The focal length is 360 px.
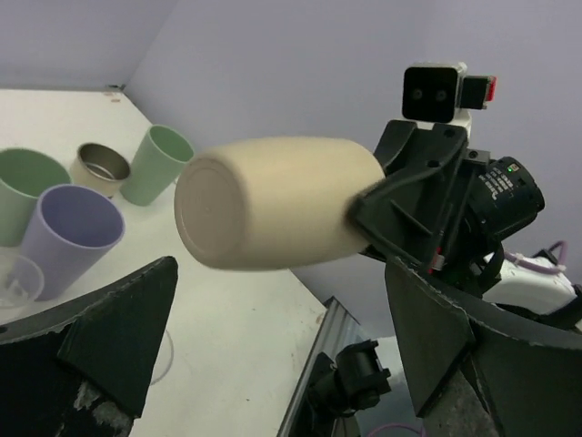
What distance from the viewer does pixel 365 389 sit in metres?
0.52

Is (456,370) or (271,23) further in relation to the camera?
(271,23)

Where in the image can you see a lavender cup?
[68,232]

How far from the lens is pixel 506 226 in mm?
307

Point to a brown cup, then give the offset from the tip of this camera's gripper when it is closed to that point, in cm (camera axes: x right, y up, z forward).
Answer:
(101, 164), offset (-29.3, 11.2, 39.4)

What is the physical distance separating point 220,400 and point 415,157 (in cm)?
43.0

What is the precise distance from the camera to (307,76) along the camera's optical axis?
74.7 cm

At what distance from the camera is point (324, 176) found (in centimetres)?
17.3

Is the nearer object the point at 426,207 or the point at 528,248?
the point at 426,207

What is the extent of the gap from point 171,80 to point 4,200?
1.851ft

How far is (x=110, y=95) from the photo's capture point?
78.0 cm

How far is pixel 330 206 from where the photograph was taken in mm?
172

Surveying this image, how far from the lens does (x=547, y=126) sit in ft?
2.13

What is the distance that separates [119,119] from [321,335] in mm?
625

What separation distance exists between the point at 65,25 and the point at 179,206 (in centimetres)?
66.1

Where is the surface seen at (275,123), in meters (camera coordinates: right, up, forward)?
(-0.047, 0.220, 0.796)

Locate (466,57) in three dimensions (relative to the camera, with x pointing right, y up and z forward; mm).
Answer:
(316, 305, 655)

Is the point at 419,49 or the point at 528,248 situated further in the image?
the point at 528,248

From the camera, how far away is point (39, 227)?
339 millimetres
